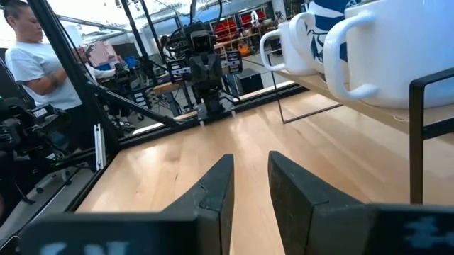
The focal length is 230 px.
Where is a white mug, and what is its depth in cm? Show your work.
Location: (295, 64)
Opposite edges: (269, 32), (292, 73)
Span in the image = √((292 − 269)² + (73 − 32)²) = 47 px
Actual span ≈ 8.1 cm
Distance from the camera = focal length × actual span ÷ span in the image = 230 × 8.1 ÷ 47 = 39.6 cm
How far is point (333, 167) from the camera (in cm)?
38.0
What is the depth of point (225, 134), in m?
0.632
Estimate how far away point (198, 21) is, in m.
0.593
